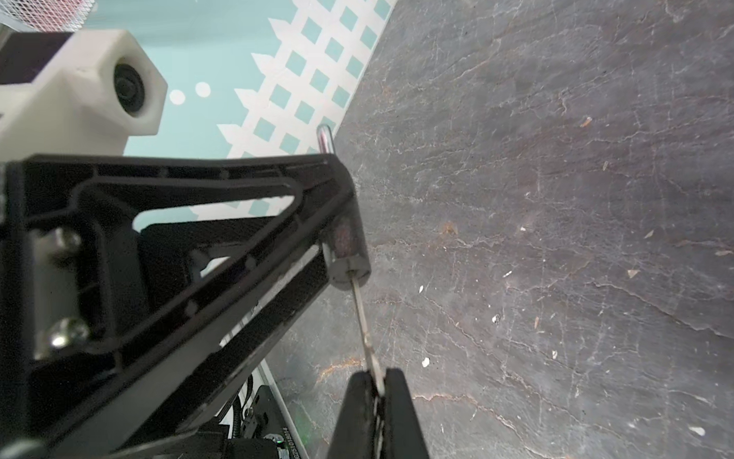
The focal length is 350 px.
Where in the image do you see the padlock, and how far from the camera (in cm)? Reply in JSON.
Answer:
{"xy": [347, 249], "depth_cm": 10.0}

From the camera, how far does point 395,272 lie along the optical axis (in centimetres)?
36.5

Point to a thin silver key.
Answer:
(363,319)

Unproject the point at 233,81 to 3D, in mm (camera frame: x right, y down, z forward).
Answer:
(-212, -223, 544)

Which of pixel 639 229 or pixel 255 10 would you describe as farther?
pixel 255 10

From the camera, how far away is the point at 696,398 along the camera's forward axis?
17.6cm

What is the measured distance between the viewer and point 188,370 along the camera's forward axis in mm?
85

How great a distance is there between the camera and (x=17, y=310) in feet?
0.245

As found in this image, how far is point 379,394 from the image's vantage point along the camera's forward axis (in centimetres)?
9.0

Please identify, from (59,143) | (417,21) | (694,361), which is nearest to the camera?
(59,143)

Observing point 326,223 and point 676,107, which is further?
point 676,107

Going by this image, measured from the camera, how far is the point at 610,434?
0.652 feet

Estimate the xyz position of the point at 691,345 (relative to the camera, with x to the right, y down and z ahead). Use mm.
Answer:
(170, 56, 182)

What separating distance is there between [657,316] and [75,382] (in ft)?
0.833

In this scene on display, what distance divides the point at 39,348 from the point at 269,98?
1.856 feet

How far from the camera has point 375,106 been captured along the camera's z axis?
504 mm

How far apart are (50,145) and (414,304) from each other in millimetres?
278

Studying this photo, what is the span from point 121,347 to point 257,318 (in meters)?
0.046

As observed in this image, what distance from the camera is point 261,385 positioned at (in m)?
0.474
